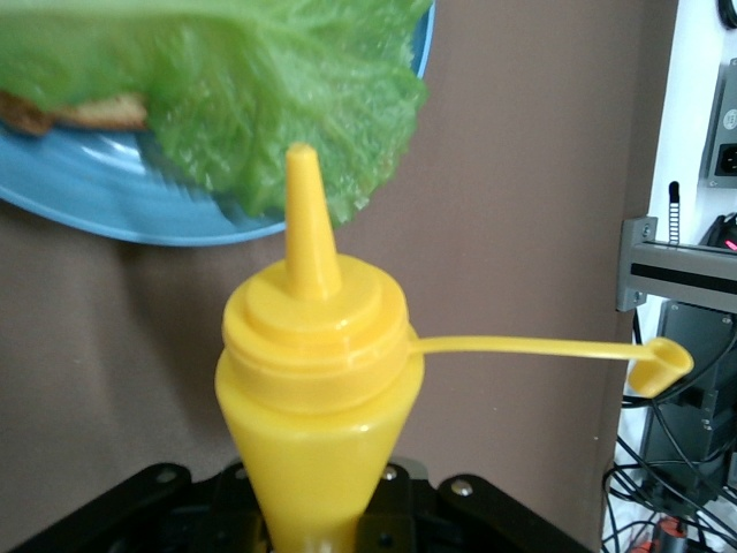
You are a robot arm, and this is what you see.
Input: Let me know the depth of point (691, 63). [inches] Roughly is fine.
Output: ~16 inches
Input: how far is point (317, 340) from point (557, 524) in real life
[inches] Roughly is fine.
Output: ~18 inches
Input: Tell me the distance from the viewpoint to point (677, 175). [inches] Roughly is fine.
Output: ~17 inches
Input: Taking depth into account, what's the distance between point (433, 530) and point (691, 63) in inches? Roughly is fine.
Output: ~19 inches
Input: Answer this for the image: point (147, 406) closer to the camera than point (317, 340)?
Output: No
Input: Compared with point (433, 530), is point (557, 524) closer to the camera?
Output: No
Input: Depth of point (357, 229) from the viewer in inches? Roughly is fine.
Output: ~9 inches
